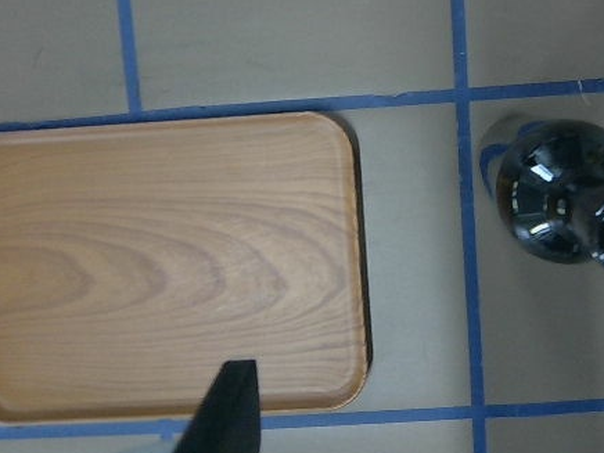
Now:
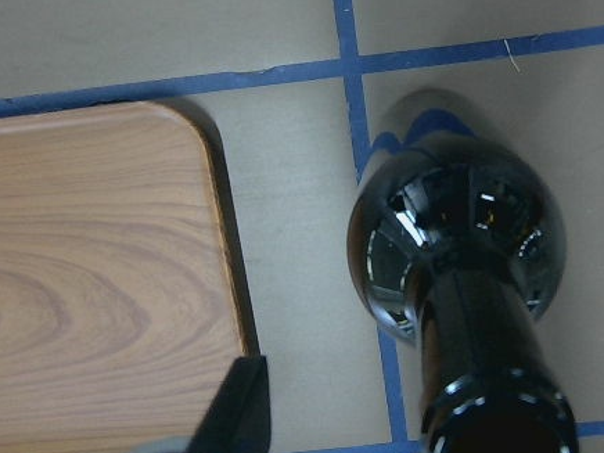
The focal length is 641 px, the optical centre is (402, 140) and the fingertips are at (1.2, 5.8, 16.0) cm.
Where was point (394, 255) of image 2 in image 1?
[532, 193]
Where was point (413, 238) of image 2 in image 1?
[544, 179]
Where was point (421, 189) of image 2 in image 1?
[546, 150]
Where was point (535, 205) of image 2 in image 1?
out of view
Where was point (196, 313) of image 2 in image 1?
[324, 284]
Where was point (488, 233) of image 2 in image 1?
[602, 172]
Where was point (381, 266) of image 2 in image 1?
[524, 201]
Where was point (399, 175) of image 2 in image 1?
[527, 146]
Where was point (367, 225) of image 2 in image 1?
[511, 178]
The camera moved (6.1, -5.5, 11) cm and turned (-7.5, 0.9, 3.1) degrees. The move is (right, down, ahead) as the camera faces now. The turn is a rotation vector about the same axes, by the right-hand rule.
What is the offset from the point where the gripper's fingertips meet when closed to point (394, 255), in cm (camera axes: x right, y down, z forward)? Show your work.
Same point in image 1: (532, 193)
Lens distortion: small
Corrected for the turn = (532, 193) rotated by (7.5, -0.9, -3.1) degrees = (522, 102)
Shift in y = 102 - 255 = -153 px
Pixels from centre = 102 - 140 = -38 px
Depth = (focal length * move down - pixels from centre * move ahead) / shift = (641 * (-5.5) - (-38) * 11) / (-153) = (-3525.5 - (-418)) / (-153) = -3107.5 / (-153) = 20.3 cm
Right of the camera = (x - centre x) * depth / focal length = (394 - 402) * 20.3 / 641 = -0.3 cm
Down from the camera = (y - centre y) * depth / focal length = (255 - 140) * 20.3 / 641 = 3.6 cm
From the fingertips = (right, down, depth) - fingertips = (-0.3, 3.6, 20.3) - (1.2, 5.8, 16.0) = (-1.5, -2.2, 4.3) cm
Between the fingers? no
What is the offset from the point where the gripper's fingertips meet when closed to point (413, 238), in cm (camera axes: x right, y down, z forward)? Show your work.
Same point in image 1: (544, 179)
Lens distortion: small
Corrected for the turn = (544, 179) rotated by (7.5, -0.9, -3.1) degrees = (533, 88)
Shift in y = 88 - 238 = -150 px
Pixels from centre = 88 - 140 = -52 px
Depth = (focal length * move down - pixels from centre * move ahead) / shift = (641 * (-5.5) - (-52) * 11) / (-150) = (-3525.5 - (-572)) / (-150) = -2953.5 / (-150) = 19.7 cm
Right of the camera = (x - centre x) * depth / focal length = (413 - 402) * 19.7 / 641 = 0.3 cm
Down from the camera = (y - centre y) * depth / focal length = (238 - 140) * 19.7 / 641 = 3.0 cm
From the fingertips = (right, down, depth) - fingertips = (0.3, 3.0, 19.7) - (1.2, 5.8, 16.0) = (-0.9, -2.8, 3.7) cm
Between the fingers? no
